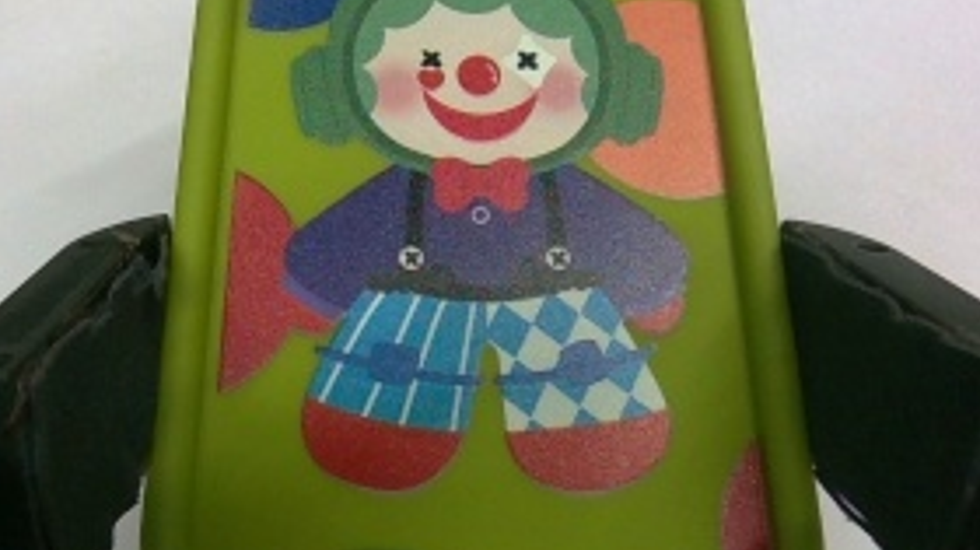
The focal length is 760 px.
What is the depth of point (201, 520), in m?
0.078
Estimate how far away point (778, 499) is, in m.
0.079
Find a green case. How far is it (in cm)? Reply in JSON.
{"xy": [484, 464], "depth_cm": 7.9}
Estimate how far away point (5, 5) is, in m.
0.281
